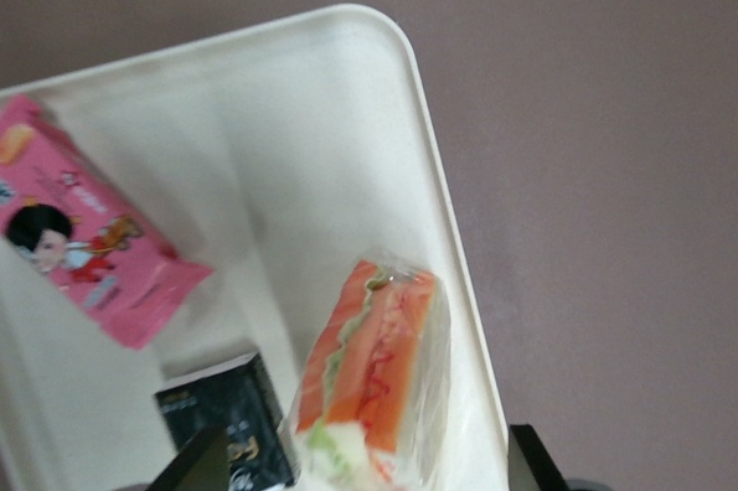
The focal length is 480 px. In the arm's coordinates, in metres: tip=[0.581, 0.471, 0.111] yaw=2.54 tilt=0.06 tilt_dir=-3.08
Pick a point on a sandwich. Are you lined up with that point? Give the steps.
Sandwich: at (371, 383)
Spot straight below the gripper: (372, 420)
Offset right in the picture: about -0.001 m
Offset up in the picture: about 0.008 m
Picture right, in the arm's axes = (cos(yaw), sin(yaw)) = (cos(2.54), sin(2.54)) = (-0.824, 0.566)
Picture up, in the arm's axes = (-sin(yaw), cos(yaw)) = (-0.566, -0.824)
Move = offset right * picture right + offset up * picture up = -0.001 * (-0.824, 0.566) + 0.008 * (-0.566, -0.824) = (-0.004, -0.007) m
Goal = tip + move = (0.581, 0.471) + (-0.004, -0.007) = (0.577, 0.464) m
Distance to move = sqrt((-0.004)^2 + (-0.007)^2) = 0.008 m
Lined up (within 0.02 m)? 0.008 < 0.02, so yes
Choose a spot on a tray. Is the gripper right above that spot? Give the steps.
Tray: at (422, 129)
Spot straight below the gripper: (372, 420)
Offset right in the picture: about 0.028 m
Offset up in the picture: about 0.117 m
Picture right, in the arm's axes = (cos(yaw), sin(yaw)) = (cos(2.54), sin(2.54)) = (-0.824, 0.566)
Picture up, in the arm's axes = (-sin(yaw), cos(yaw)) = (-0.566, -0.824)
Move = offset right * picture right + offset up * picture up = 0.028 * (-0.824, 0.566) + 0.117 * (-0.566, -0.824) = (-0.089, -0.081) m
Goal = tip + move = (0.581, 0.471) + (-0.089, -0.081) = (0.492, 0.390) m
Distance to move = sqrt((-0.089)^2 + (-0.081)^2) = 0.120 m
Lined up (within 0.02 m)? 0.120 >= 0.02, so no
